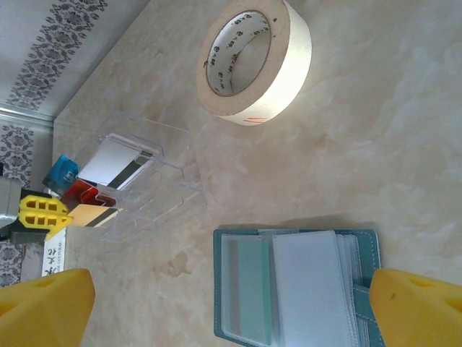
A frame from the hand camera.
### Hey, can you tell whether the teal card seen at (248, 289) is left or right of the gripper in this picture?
right

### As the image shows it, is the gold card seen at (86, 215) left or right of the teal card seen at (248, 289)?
left

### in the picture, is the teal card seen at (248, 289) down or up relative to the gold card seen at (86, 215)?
down

